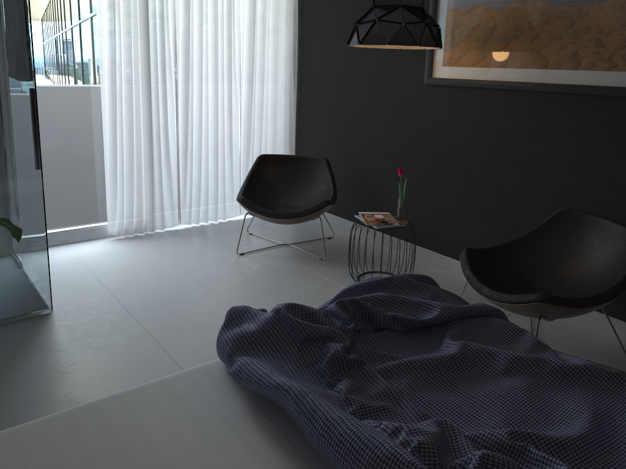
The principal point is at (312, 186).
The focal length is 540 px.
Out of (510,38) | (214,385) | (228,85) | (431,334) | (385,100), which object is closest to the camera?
(214,385)

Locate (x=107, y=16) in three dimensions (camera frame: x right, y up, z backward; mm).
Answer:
(-1553, 1286, -4076)

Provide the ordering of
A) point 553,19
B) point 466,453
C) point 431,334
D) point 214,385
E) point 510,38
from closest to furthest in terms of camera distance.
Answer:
point 466,453, point 214,385, point 431,334, point 553,19, point 510,38

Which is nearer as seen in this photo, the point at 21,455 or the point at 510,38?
the point at 21,455

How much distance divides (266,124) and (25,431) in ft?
12.6

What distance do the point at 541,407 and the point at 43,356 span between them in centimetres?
228

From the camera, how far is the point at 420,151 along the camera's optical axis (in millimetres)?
4072

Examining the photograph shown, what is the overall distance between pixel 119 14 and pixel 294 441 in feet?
11.8

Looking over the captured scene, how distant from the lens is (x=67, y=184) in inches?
166

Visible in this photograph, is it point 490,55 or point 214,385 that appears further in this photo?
point 490,55

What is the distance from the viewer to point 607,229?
9.47 ft

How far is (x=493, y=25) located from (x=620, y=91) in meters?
0.93

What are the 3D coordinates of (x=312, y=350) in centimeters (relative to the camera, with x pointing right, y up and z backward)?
(0, -51, -168)

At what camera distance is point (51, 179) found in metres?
4.15

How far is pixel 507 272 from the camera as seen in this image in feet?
9.99

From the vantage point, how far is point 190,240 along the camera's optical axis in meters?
4.43

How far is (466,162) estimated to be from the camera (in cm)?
375

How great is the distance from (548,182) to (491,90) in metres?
0.70

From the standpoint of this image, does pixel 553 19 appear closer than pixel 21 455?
No

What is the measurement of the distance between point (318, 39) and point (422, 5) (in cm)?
174

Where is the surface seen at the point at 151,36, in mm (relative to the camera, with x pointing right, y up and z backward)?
(-1290, 1193, -4307)

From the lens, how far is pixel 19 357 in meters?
2.63

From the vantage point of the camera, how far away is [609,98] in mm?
2955
